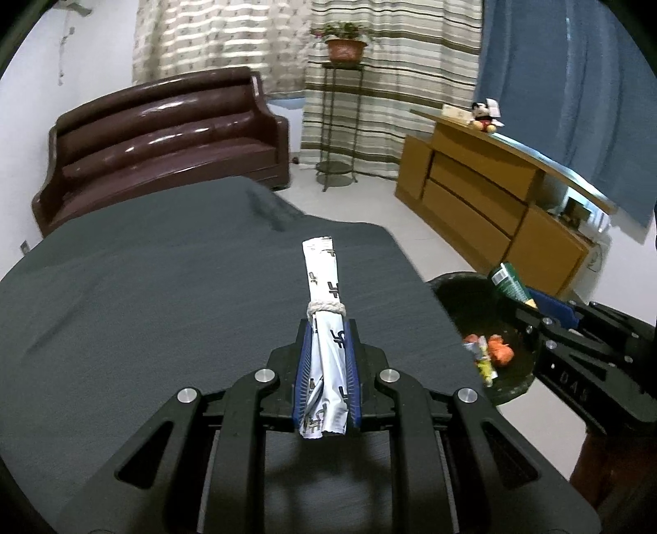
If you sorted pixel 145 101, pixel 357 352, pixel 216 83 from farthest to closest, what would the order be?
pixel 216 83
pixel 145 101
pixel 357 352

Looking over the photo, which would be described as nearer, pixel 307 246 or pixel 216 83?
pixel 307 246

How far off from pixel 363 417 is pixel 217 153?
1.741m

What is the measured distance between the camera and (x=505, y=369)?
0.317 metres

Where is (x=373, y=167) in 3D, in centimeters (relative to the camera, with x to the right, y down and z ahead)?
(36.3, -82.2, 199.1)

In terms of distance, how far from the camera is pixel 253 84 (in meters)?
1.589

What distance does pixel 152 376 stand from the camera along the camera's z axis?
14.7cm

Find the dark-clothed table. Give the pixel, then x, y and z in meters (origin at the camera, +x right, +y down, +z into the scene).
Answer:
(172, 287), at (-0.156, 0.022, 0.216)

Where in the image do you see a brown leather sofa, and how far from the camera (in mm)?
(164,143), 1384 mm

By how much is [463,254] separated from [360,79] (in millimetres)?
1349

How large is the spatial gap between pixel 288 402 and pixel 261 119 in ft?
6.407

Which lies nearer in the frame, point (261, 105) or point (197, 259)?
point (197, 259)

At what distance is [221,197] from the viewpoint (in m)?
0.409

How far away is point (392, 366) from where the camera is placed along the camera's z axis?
17.5 cm

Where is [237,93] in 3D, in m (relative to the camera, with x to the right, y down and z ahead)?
(-0.729, -1.366, 1.581)

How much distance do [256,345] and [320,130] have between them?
2.089m

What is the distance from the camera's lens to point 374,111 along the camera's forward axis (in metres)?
1.722

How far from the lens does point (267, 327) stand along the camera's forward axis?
19.6 centimetres

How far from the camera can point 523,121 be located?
3.291 ft
